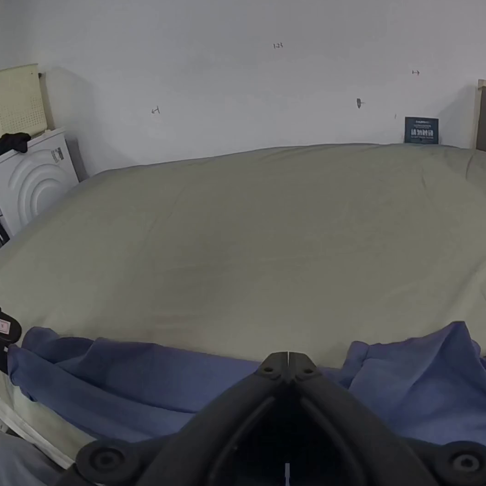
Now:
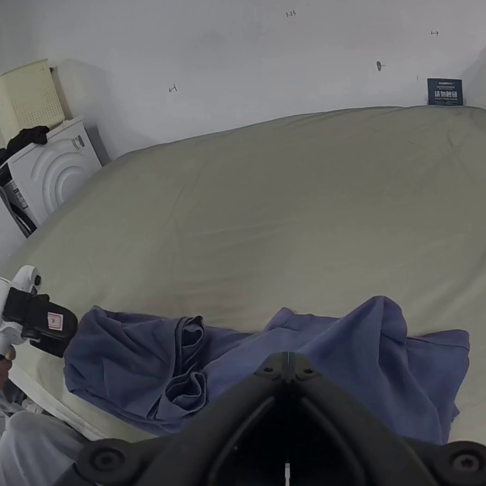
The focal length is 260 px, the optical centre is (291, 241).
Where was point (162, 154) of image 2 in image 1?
[140, 176]
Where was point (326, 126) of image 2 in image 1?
[303, 161]
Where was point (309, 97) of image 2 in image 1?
[289, 130]
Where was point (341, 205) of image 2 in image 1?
[314, 245]
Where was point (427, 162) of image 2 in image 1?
[400, 202]
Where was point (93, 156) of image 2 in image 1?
[71, 171]
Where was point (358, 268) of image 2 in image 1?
[328, 309]
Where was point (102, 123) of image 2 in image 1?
[83, 137]
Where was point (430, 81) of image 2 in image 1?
[408, 119]
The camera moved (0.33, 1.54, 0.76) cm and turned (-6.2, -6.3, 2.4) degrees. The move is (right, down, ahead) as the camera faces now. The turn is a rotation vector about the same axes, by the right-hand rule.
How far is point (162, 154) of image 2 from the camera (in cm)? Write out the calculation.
Same point in image 1: (140, 176)
Lens distortion: too large to triangulate
Estimated depth ≈ 95.9 cm
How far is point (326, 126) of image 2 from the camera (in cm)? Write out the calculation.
Same point in image 1: (303, 161)
Lens distortion: too large to triangulate
Estimated depth ≈ 79.8 cm
